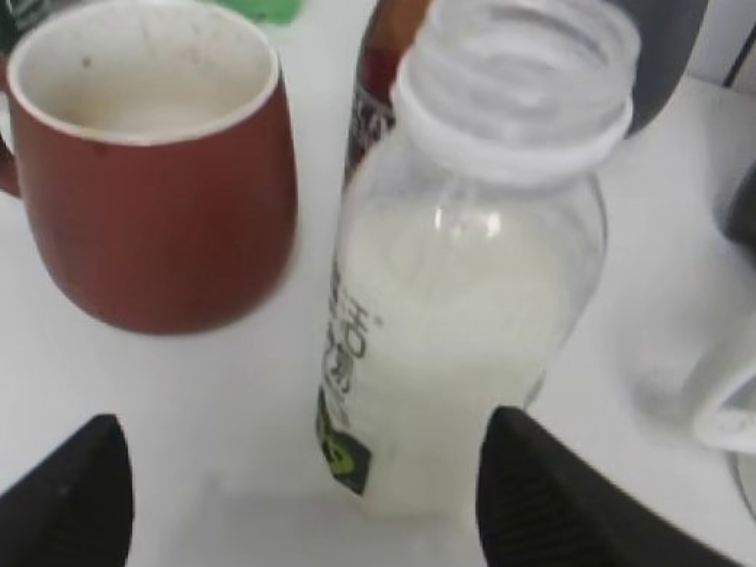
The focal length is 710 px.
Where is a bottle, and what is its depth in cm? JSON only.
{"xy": [470, 240], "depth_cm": 12.7}
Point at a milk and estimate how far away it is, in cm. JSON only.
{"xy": [454, 306], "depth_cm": 13.4}
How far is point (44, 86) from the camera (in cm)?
21.0
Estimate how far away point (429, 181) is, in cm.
12.5
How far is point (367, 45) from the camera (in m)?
0.233
